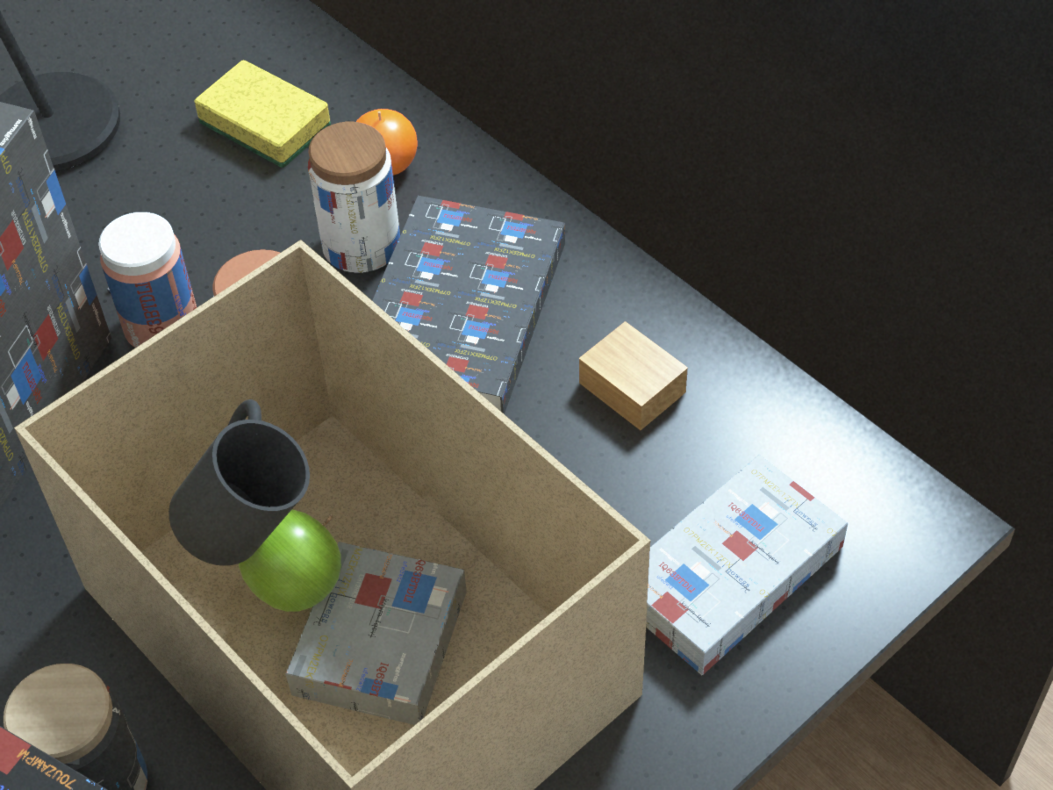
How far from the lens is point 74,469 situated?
1.311 metres

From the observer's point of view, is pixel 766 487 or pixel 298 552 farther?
pixel 766 487

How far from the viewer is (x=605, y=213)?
80.99 inches

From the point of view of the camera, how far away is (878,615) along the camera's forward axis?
1384 millimetres

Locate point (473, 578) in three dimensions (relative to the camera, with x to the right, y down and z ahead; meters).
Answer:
(-0.043, 0.149, 1.411)

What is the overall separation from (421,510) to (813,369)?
62.0 centimetres

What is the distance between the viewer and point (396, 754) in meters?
1.087

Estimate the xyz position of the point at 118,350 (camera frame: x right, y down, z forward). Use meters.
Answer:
(-0.368, -0.040, 1.570)

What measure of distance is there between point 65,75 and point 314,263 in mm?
572

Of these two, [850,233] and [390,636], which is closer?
[390,636]

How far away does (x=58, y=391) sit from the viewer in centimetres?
151.0

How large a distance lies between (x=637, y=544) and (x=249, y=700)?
278mm

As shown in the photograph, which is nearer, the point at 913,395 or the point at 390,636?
the point at 390,636

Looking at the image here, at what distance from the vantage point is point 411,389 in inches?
52.54

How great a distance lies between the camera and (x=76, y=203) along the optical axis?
1.684m

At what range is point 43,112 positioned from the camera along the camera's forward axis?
5.666ft

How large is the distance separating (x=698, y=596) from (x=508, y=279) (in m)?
0.370
